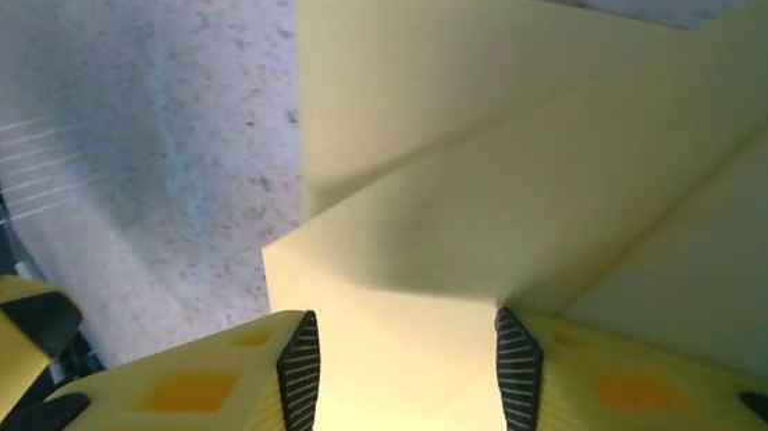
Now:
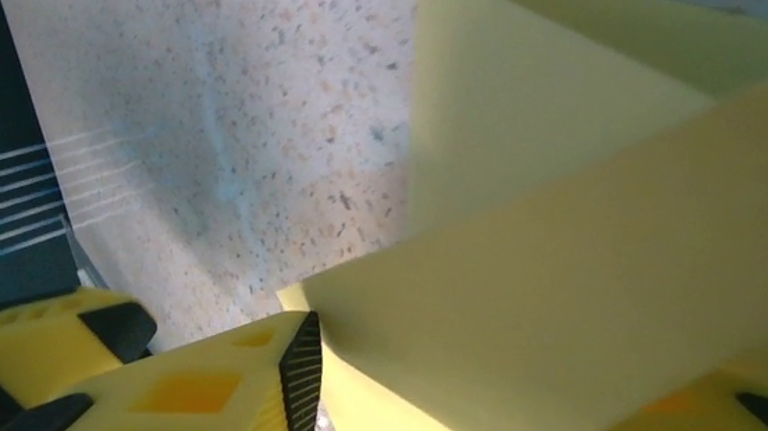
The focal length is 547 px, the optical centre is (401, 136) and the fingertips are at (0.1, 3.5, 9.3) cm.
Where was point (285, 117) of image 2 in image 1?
[211, 101]
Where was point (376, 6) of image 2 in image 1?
out of view
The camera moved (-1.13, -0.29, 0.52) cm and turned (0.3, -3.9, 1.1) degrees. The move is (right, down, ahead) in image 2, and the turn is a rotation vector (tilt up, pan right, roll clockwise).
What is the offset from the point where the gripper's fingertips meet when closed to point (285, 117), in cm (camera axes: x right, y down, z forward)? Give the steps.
Match in image 1: (211, 101)
Lens distortion: small
With the camera's turn undone = (211, 101) rotated by (-0.3, 3.9, -1.1) degrees = (251, 108)
Parallax in x = 251 - 285 = -34 px
Pixels from centre = 251 - 401 = -150 px
Depth = (focal length · move right - pixels from centre · move ahead) / parallax = (547 · (-1.13) - (-150) · 0.52) / (-34) = (-618.11 - (-78)) / (-34) = -540.11 / (-34) = 15.9 cm
Right of the camera = (x - centre x) · depth / focal length = (285 - 401) · 15.9 / 547 = -3.4 cm
Down from the camera = (y - centre y) · depth / focal length = (117 - 136) · 15.9 / 547 = -0.6 cm
From the fingertips = (right, down, depth) - fingertips = (-3.4, -0.6, 15.9) - (0.1, 3.5, 9.3) = (-3.5, -4.1, 6.6) cm
Would closing now pinch that exact spot? no
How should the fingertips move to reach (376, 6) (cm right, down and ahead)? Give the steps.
Match in image 1: out of view, so can't triangulate
Estimated depth ≈ 10.8 cm
Right of the camera = (x - centre x) · depth / focal length = (376 - 401) · 10.8 / 547 = -0.5 cm
Down from the camera = (y - centre y) · depth / focal length = (6 - 136) · 10.8 / 547 = -2.6 cm
From the fingertips = (right, down, depth) - fingertips = (-0.5, -2.6, 10.8) - (0.1, 3.5, 9.3) = (-0.6, -6.1, 1.5) cm
Would closing now pinch that exact spot? no
